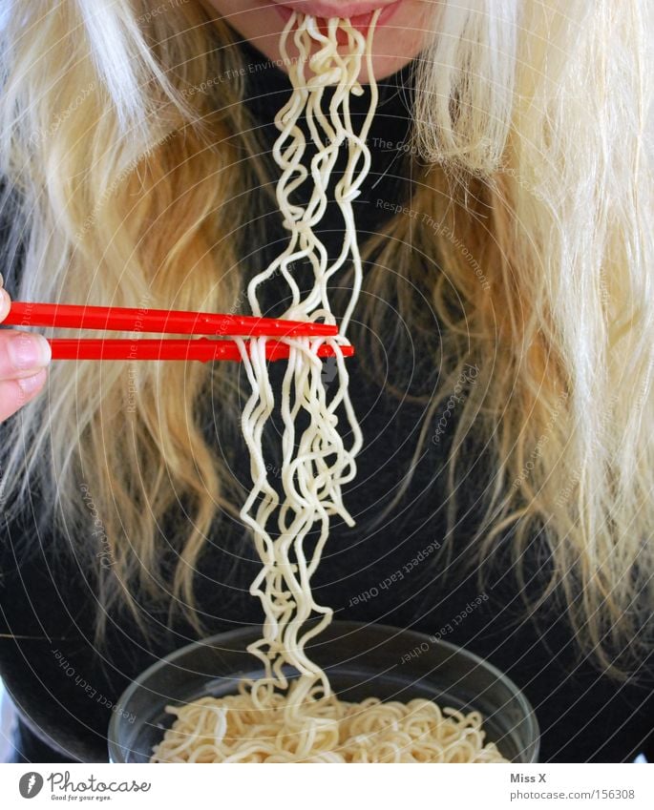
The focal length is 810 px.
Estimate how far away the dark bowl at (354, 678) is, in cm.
53.6
